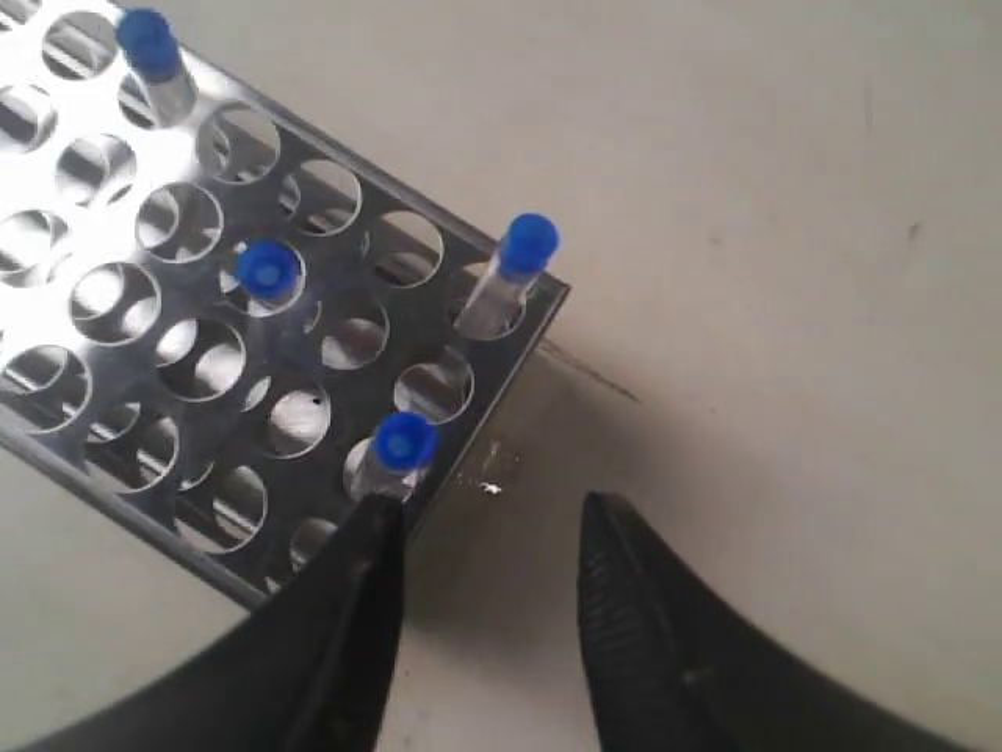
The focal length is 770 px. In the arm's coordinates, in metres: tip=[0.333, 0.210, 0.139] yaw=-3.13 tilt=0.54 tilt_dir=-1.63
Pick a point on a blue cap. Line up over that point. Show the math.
Blue cap: at (404, 439)
Where the gripper would land: (468, 514)
Gap right in the picture ≈ -0.016 m
Gap up in the picture ≈ 0.018 m
Picture right, in the arm's axes = (cos(yaw), sin(yaw)) = (cos(-3.13), sin(-3.13)) = (-1.000, -0.012)
Picture up, in the arm's axes = (-sin(yaw), cos(yaw)) = (0.012, -1.000)
Move = gap right × picture right + gap up × picture up = -0.016 × (-1.000, -0.012) + 0.018 × (0.012, -1.000) = (0.016, -0.018) m
New position = tip + move = (0.333, 0.210) + (0.016, -0.018) = (0.349, 0.192) m
Length of the move = √(0.016² + (-0.018)²) = 0.024 m
Lined up already (within 0.02 m)? 0.024 ≥ 0.02, so no
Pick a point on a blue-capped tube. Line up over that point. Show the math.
Blue-capped tube: at (492, 309)
Where the gripper would land: (468, 514)
Gap right in the picture ≈ 0.003 m
Gap up in the picture ≈ 0.055 m
Picture right, in the arm's axes = (cos(yaw), sin(yaw)) = (cos(-3.13), sin(-3.13)) = (-1.000, -0.012)
Picture up, in the arm's axes = (-sin(yaw), cos(yaw)) = (0.012, -1.000)
Move = gap right × picture right + gap up × picture up = 0.003 × (-1.000, -0.012) + 0.055 × (0.012, -1.000) = (-0.002, -0.055) m
New position = tip + move = (0.333, 0.210) + (-0.002, -0.055) = (0.331, 0.155) m
Length of the move = √((-0.002)² + (-0.055)²) = 0.055 m
Lined up already (within 0.02 m)? 0.055 ≥ 0.02, so no
